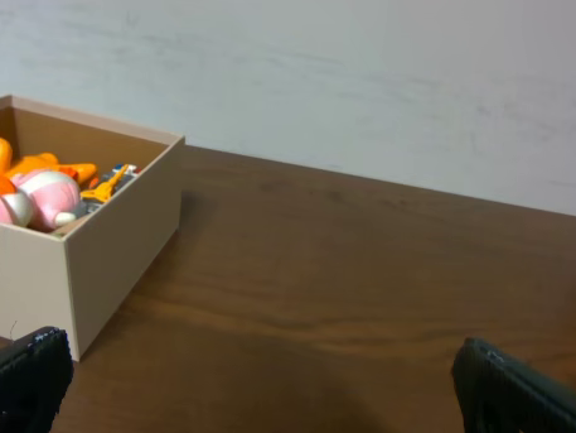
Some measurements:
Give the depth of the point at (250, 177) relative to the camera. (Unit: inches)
Somewhere near 21.9 inches.
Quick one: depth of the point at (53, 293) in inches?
Its depth is about 9.2 inches.
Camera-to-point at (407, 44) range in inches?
It's about 21.3 inches away.
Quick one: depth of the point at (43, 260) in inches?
Approximately 8.7 inches.
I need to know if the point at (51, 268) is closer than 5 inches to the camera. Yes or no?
No.
